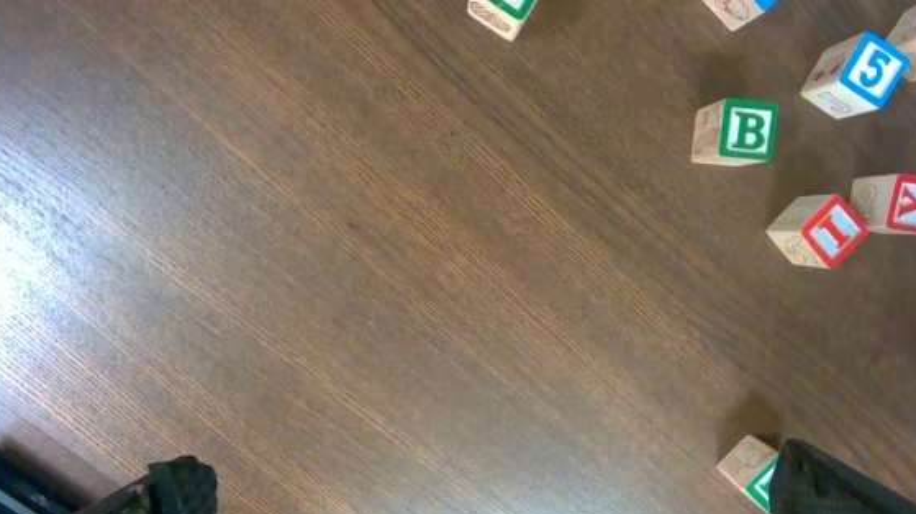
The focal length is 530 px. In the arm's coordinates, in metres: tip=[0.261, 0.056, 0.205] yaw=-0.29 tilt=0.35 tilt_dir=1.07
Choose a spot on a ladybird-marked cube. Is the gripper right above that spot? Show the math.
Ladybird-marked cube: at (861, 67)
Going straight down, the gripper lands at: (446, 312)
Gap right in the picture ≈ 0.216 m
Gap up in the picture ≈ 0.136 m
Picture right, in the arm's axes = (cos(yaw), sin(yaw)) = (cos(-0.29), sin(-0.29)) = (0.958, -0.286)
Picture up, in the arm's axes = (-sin(yaw), cos(yaw)) = (0.286, 0.958)
Move = gap right * picture right + gap up * picture up = 0.216 * (0.958, -0.286) + 0.136 * (0.286, 0.958) = (0.246, 0.069) m
Goal = tip + move = (0.261, 0.056) + (0.246, 0.069) = (0.507, 0.125) m
Length of the move = sqrt(0.246^2 + 0.069^2) = 0.255 m
Lined up (within 0.02 m)? 0.255 >= 0.02, so no
